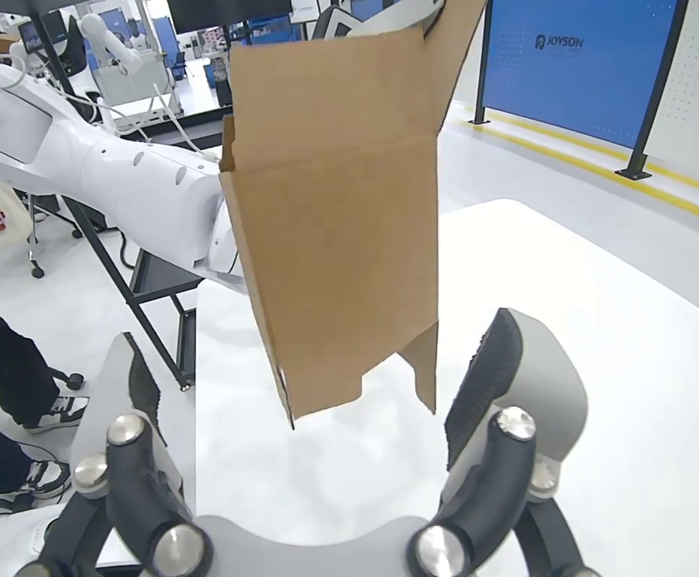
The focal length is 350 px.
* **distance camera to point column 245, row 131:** 12 centimetres
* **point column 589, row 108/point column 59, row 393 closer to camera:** point column 59, row 393
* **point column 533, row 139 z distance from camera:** 217 centimetres
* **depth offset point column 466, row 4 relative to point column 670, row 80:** -141 centimetres
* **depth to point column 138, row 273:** 88 centimetres
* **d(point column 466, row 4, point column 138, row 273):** 96 centimetres
